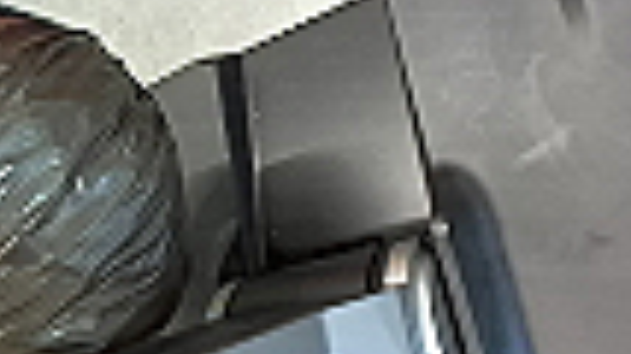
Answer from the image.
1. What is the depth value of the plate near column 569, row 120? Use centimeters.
37.9 cm
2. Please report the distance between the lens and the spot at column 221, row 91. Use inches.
21.7 in
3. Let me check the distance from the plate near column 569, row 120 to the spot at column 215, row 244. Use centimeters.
32.7 cm
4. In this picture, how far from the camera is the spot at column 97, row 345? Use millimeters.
290 mm
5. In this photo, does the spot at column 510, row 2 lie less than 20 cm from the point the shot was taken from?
no
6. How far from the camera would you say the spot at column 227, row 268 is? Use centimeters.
50.4 cm
